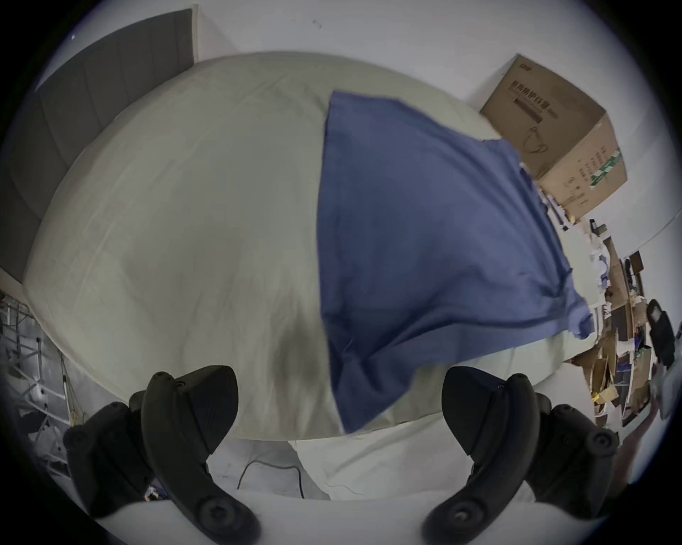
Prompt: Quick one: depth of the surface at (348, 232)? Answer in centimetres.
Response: Estimated at 17.9 cm.

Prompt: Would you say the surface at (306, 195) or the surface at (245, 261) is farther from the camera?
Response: The more distant is the surface at (306, 195).

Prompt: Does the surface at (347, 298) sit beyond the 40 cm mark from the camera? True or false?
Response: false

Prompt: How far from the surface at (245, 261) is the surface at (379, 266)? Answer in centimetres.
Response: Around 11.2 cm, point to point.

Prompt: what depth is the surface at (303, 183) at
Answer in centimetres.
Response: Estimated at 18.8 cm.

